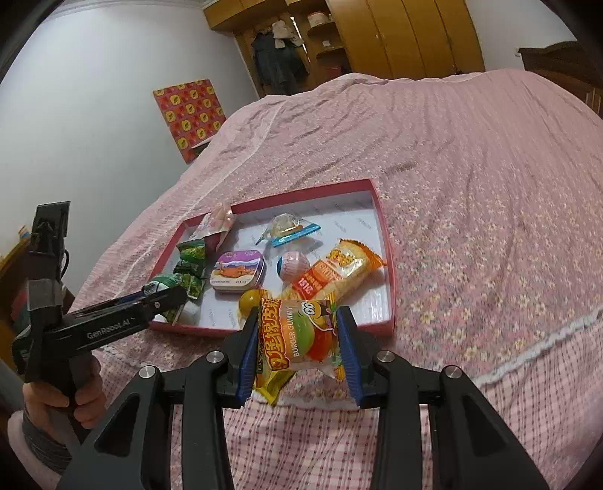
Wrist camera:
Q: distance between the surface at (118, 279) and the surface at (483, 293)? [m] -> 0.520
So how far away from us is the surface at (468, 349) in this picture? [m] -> 0.120
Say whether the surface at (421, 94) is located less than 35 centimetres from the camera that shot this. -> No.
